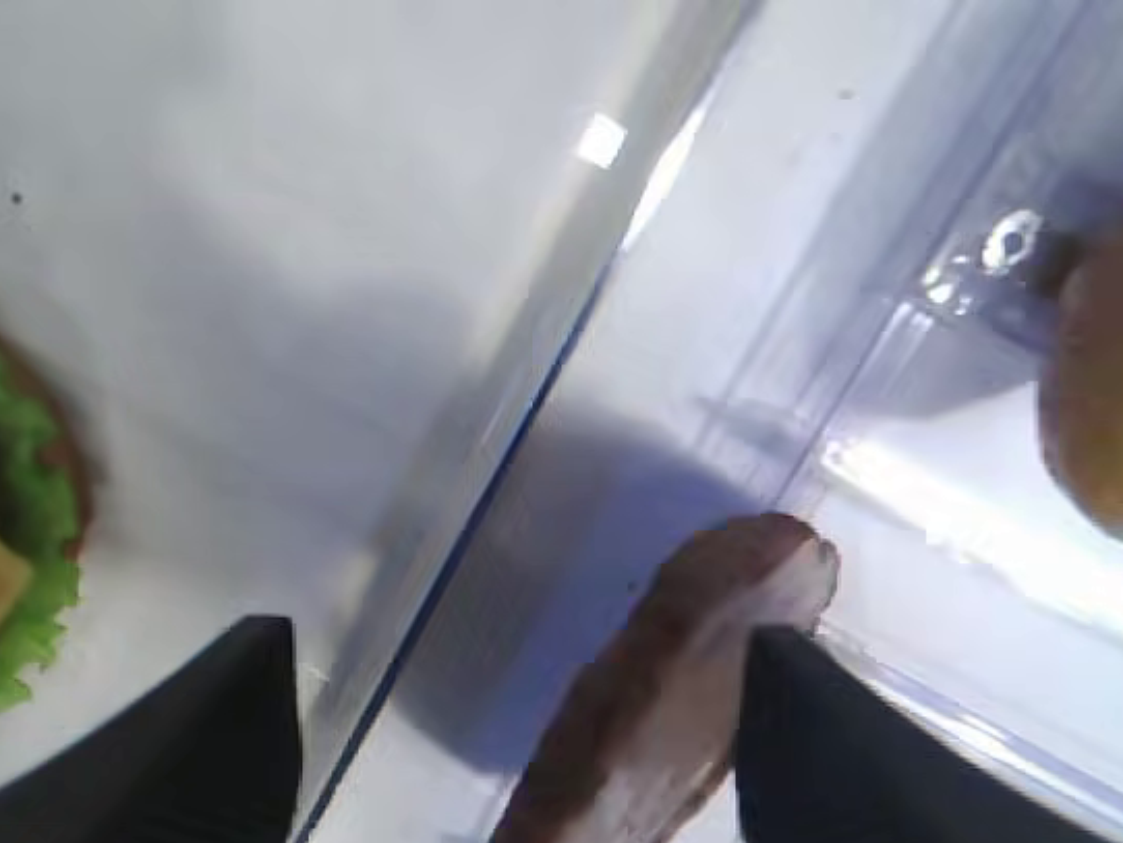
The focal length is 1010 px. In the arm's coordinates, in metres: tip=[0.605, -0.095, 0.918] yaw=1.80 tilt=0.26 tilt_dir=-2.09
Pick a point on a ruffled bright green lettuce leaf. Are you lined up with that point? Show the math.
Ruffled bright green lettuce leaf: at (19, 425)
Spot straight below the gripper: (621, 484)
Gap right in the image ≈ -0.121 m
Gap up in the image ≈ 0.014 m
Image right, in the arm's axes = (cos(yaw), sin(yaw)) = (cos(1.80), sin(1.80)) = (-0.227, 0.974)
Image up, in the arm's axes = (-sin(yaw), cos(yaw)) = (-0.974, -0.227)
Move = gap right · image right + gap up · image up = -0.121 · (-0.227, 0.974) + 0.014 · (-0.974, -0.227) = (0.014, -0.121) m
Goal = tip + move = (0.605, -0.095) + (0.014, -0.121) = (0.619, -0.216) m
Length of the move = √(0.014² + (-0.121)²) = 0.122 m
Lined up (within 0.02 m)? 0.122 ≥ 0.02, so no
